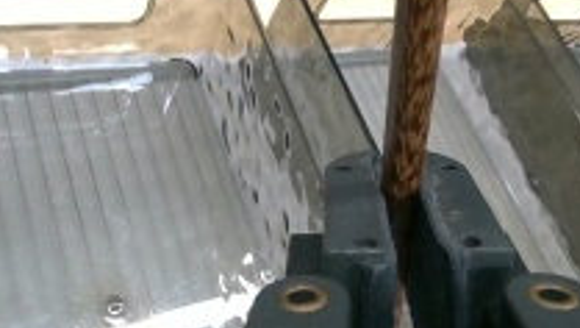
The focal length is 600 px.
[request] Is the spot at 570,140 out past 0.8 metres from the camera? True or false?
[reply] false
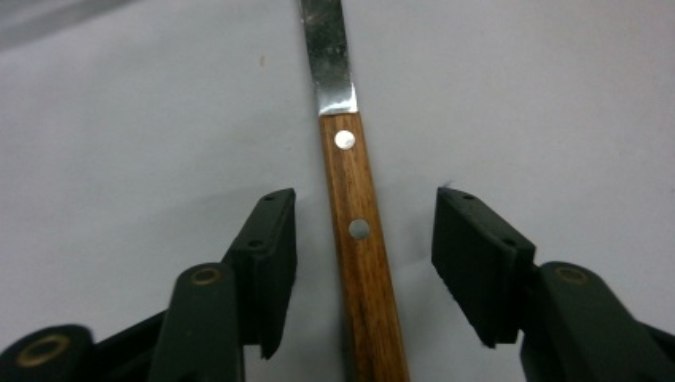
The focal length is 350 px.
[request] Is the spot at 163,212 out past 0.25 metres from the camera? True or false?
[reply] false
